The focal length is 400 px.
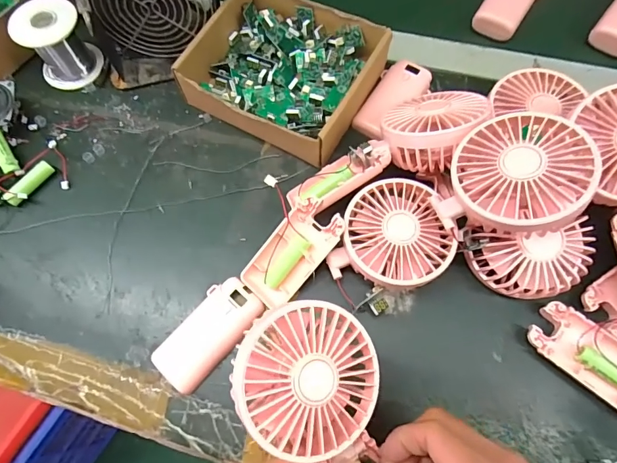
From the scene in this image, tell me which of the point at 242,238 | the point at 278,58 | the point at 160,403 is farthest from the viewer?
the point at 278,58

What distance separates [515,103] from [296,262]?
0.787 ft

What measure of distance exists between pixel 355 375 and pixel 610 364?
0.650 ft

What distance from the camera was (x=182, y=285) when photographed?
0.351 metres

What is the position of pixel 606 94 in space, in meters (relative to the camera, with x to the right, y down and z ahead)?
(0.219, -0.101, 0.303)

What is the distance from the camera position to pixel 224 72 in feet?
1.332

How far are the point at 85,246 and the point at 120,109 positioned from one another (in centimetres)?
15.0

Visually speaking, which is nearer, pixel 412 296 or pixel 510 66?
pixel 412 296

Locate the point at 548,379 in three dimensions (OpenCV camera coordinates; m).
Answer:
(0.185, 0.113, 0.322)

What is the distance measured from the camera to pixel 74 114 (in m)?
0.410

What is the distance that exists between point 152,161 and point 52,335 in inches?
6.97

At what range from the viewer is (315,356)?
0.239m

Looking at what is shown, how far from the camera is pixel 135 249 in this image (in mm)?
361

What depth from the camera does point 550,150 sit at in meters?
0.281

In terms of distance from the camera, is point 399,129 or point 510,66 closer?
point 399,129

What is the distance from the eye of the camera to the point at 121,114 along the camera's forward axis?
0.408 meters

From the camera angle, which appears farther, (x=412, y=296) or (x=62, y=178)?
(x=62, y=178)

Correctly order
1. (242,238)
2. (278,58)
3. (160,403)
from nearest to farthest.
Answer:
(160,403) < (242,238) < (278,58)

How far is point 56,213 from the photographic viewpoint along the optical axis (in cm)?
37.5

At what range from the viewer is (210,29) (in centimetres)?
38.6

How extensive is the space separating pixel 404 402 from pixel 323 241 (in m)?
0.141

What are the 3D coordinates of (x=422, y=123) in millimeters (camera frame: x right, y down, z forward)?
(91, -87, 326)

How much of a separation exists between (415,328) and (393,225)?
0.090 metres
